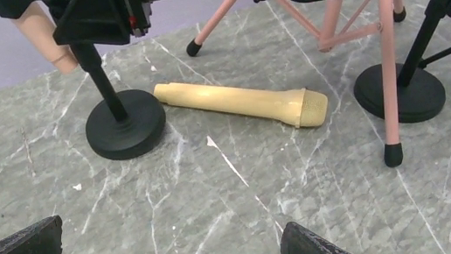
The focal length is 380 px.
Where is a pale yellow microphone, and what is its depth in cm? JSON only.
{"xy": [294, 106], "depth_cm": 46.9}
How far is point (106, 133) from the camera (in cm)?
49.2
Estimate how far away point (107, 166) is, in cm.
48.2
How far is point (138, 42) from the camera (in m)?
0.67
